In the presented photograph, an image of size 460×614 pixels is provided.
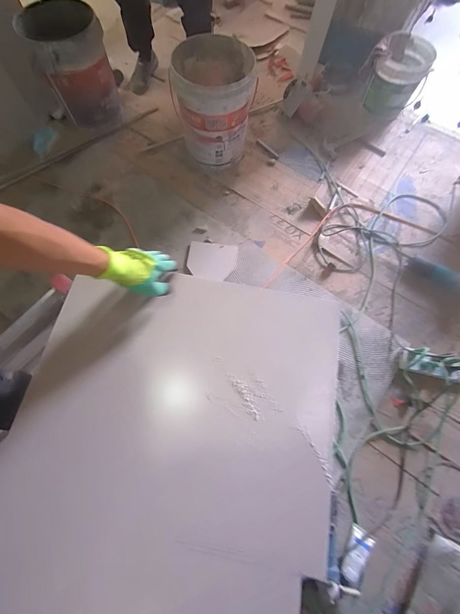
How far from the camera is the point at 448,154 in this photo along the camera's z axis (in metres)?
1.20

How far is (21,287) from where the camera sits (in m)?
0.93

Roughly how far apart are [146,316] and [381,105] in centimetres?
140.4

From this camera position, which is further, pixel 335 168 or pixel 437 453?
pixel 335 168

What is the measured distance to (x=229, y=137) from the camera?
106.8cm

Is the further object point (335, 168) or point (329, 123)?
point (329, 123)

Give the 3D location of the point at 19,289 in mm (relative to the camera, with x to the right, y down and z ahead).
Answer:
(-702, -60, 935)

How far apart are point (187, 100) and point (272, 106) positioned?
532 mm

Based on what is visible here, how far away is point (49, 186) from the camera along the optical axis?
1.16 metres

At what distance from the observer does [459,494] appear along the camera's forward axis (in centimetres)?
79.5

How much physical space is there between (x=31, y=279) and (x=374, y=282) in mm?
1196

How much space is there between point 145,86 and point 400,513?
191.1cm

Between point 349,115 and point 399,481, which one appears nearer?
point 399,481

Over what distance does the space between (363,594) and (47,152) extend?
186.1cm

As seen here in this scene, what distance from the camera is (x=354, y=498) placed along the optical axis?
2.672ft

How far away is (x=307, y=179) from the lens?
3.903 ft

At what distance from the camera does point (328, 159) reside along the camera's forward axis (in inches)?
47.62

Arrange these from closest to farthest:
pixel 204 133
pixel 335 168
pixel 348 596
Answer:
pixel 348 596 < pixel 204 133 < pixel 335 168

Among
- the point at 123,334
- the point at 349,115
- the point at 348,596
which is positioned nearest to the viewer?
the point at 123,334

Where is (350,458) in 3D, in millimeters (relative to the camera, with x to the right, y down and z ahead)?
(364, 455, 842)

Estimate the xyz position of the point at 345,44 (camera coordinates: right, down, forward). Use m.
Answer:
(0.506, -1.154, 1.230)

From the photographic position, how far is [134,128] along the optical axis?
1244mm

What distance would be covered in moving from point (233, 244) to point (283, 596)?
964mm
